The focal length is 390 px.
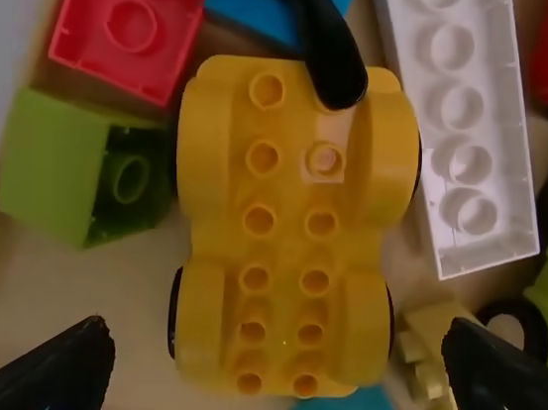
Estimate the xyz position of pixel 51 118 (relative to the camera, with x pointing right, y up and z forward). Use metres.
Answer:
(-0.053, 0.021, 0.091)

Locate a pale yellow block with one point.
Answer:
(434, 356)

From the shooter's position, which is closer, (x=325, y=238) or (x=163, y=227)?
(x=325, y=238)

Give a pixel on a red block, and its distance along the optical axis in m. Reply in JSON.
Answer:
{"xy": [132, 24], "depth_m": 0.100}

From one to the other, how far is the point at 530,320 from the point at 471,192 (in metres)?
0.047

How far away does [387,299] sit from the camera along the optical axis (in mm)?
102

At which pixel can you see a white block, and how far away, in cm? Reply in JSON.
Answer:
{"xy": [459, 107], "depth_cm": 10.9}

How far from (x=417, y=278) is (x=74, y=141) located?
11.3 centimetres

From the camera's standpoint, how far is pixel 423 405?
0.400ft

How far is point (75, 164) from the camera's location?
0.090 metres

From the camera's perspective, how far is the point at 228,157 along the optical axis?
9.1 cm

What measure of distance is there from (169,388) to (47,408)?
0.246 feet

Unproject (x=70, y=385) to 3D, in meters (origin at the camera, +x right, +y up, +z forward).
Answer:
(-0.041, -0.037, 0.079)

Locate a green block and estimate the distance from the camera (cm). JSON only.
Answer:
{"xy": [56, 165], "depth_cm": 9.2}

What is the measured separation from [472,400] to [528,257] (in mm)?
71

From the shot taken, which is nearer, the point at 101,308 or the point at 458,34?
the point at 458,34

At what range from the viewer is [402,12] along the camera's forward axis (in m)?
0.103

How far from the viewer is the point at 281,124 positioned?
0.313 ft

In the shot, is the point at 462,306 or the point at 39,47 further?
the point at 462,306

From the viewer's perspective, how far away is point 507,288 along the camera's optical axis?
135mm

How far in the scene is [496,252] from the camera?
120 mm
